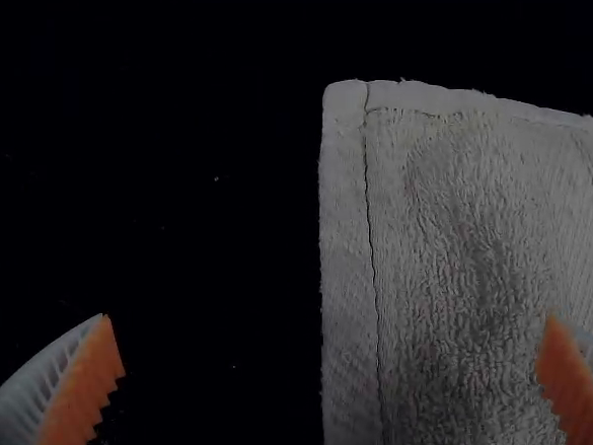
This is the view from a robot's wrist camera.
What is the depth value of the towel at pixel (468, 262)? 14.0 cm
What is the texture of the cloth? Fuzzy, looped terry pile
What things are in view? A greyish-white towel, a dark surface and two gripper fingers with orange pads.
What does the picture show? A pale terry cloth with a stitched hem lies on a black surface between two orange-padded gripper fingers.
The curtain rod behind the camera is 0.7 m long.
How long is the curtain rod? 0.7 m
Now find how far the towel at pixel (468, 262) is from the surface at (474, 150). 3.4 cm
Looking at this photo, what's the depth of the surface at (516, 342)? 13.1 cm
